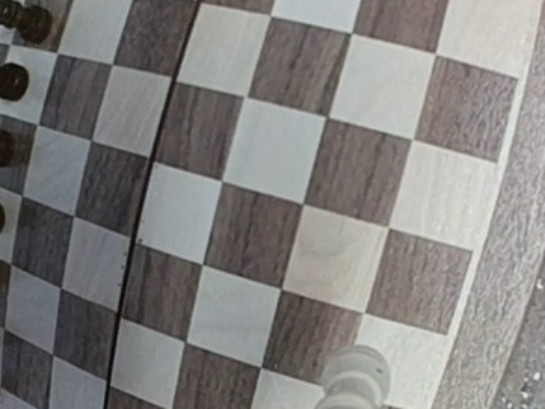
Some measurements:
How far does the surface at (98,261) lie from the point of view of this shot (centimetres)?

It's 19.2 centimetres away.

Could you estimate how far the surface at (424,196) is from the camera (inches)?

6.4 inches, roughly.

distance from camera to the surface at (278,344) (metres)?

Somewhere near 0.176 metres.

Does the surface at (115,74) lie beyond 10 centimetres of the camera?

Yes.

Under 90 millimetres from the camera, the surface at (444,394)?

No.

